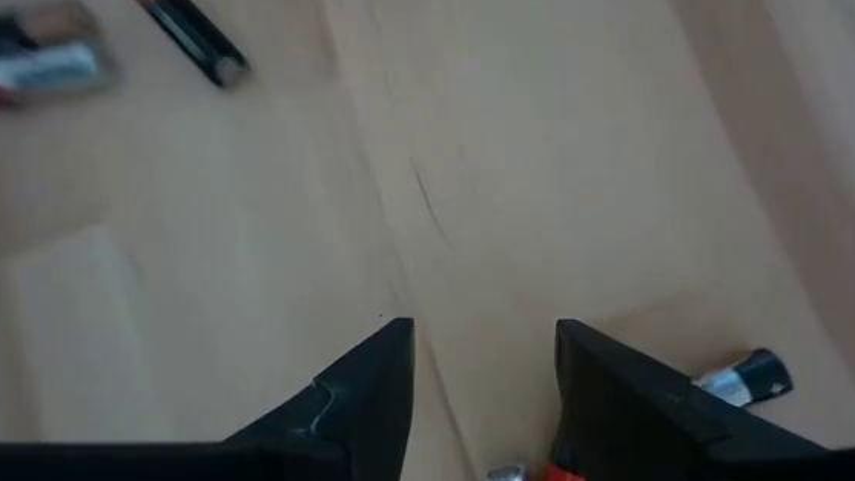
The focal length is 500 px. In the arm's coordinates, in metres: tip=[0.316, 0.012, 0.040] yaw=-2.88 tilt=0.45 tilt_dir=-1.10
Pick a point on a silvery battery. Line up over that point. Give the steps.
Silvery battery: pixel (508, 478)
Spot straight below the gripper: (484, 323)
Offset right in the image ≈ 0.007 m
Offset up in the image ≈ -0.044 m
Image right, in the arm's axes = (cos(yaw), sin(yaw)) = (cos(-2.88), sin(-2.88)) = (-0.966, -0.259)
Image up, in the arm's axes = (-sin(yaw), cos(yaw)) = (0.259, -0.966)
Move = offset right · image right + offset up · image up = 0.007 · (-0.966, -0.259) + (-0.044) · (0.259, -0.966) = (-0.018, 0.041) m
New position = tip + move = (0.316, 0.012) + (-0.018, 0.041) = (0.298, 0.053) m
Length of the move = √((-0.018)² + 0.041²) = 0.045 m
Already lined up (within 0.02 m)? 0.045 ≥ 0.02, so no
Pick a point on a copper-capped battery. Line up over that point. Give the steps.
Copper-capped battery: pixel (191, 28)
Spot straight below the gripper: (484, 323)
Offset right in the image ≈ -0.093 m
Offset up in the image ≈ 0.093 m
Image right, in the arm's axes = (cos(yaw), sin(yaw)) = (cos(-2.88), sin(-2.88)) = (-0.966, -0.259)
Image up, in the arm's axes = (-sin(yaw), cos(yaw)) = (0.259, -0.966)
Move = offset right · image right + offset up · image up = -0.093 · (-0.966, -0.259) + 0.093 · (0.259, -0.966) = (0.114, -0.066) m
New position = tip + move = (0.316, 0.012) + (0.114, -0.066) = (0.430, -0.054) m
Length of the move = √(0.114² + (-0.066)²) = 0.132 m
Already lined up (within 0.02 m)? 0.132 ≥ 0.02, so no
